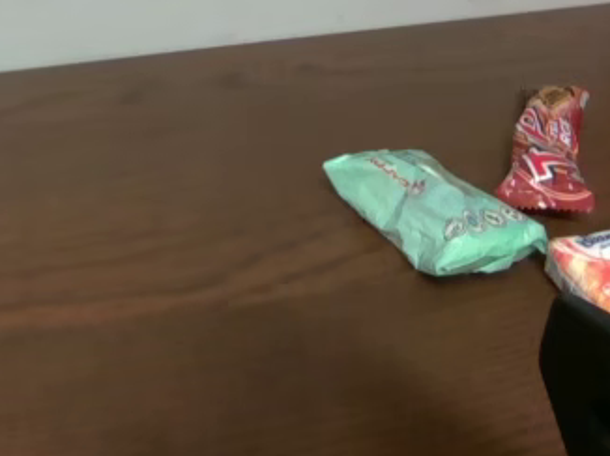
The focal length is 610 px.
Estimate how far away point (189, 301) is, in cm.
32.3
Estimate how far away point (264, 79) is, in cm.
53.6
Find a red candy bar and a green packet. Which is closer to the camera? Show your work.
Red candy bar: pixel (541, 185), depth ~ 35.5 cm
Green packet: pixel (459, 234), depth ~ 31.1 cm
Comparison: 31.1 < 35.5
Closer to the camera: green packet
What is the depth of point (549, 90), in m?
0.433
